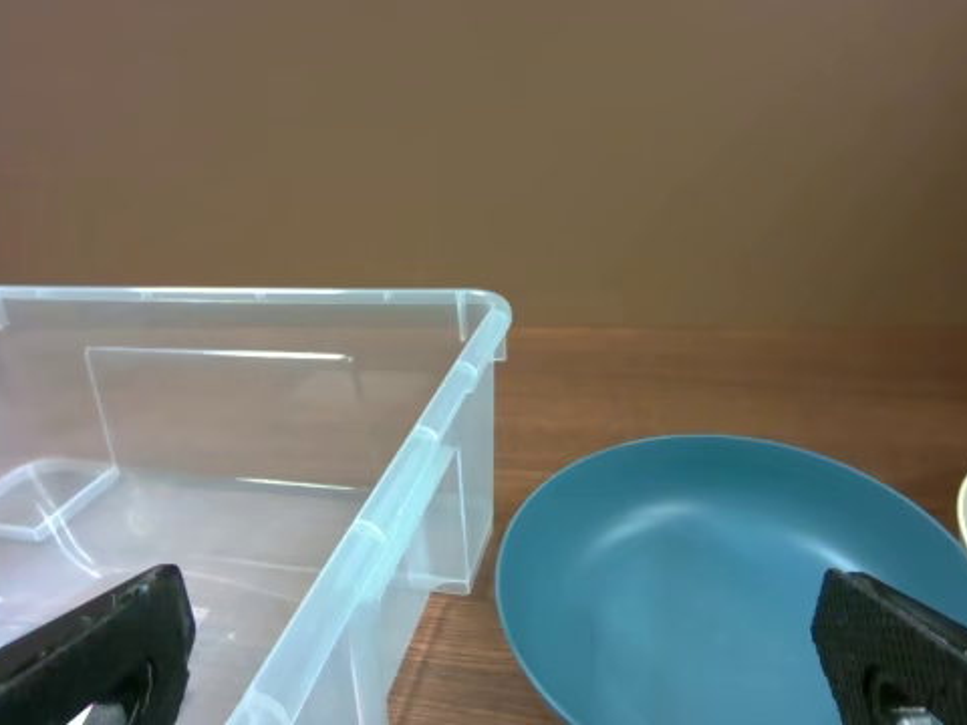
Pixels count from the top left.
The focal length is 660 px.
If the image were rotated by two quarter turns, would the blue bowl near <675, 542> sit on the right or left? left
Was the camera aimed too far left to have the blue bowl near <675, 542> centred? yes
